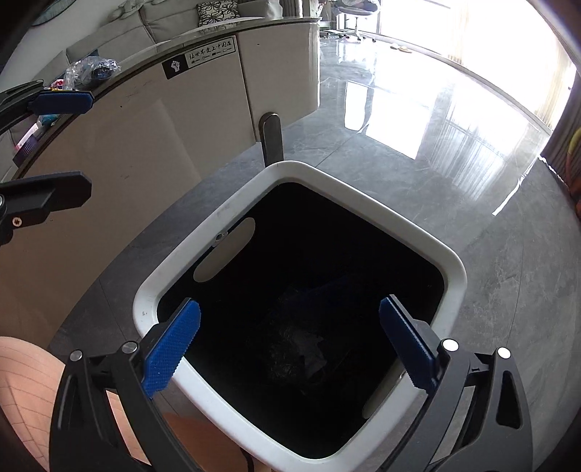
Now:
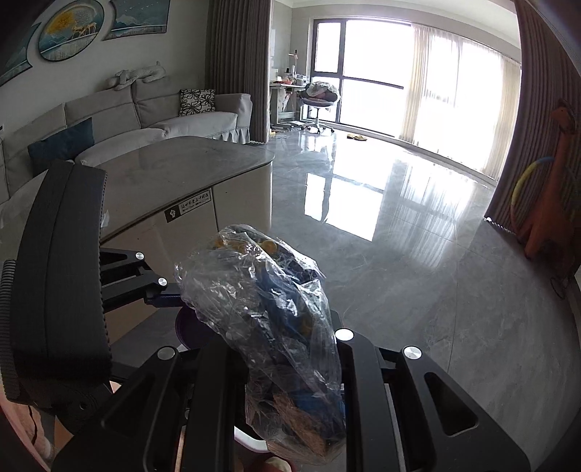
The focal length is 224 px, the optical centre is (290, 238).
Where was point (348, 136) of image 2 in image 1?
[391, 47]
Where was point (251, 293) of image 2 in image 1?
moved
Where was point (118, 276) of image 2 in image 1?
moved
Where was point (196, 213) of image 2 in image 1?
[214, 67]
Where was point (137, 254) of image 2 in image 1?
moved
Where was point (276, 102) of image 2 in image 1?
[308, 10]
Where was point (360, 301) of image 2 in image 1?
[429, 209]
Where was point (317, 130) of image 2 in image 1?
[356, 38]
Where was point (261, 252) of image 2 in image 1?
moved
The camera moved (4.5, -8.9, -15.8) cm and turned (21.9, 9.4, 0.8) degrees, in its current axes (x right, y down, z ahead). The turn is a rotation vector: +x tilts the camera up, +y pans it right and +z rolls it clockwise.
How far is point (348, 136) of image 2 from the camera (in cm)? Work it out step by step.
Match in image 1: (391, 47)
Lens distortion: too large to triangulate
Estimated depth ≈ 291.3 cm
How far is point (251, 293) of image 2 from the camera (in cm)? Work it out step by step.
Match in image 1: it moved, so can't triangulate
Estimated depth ≈ 8.5 cm
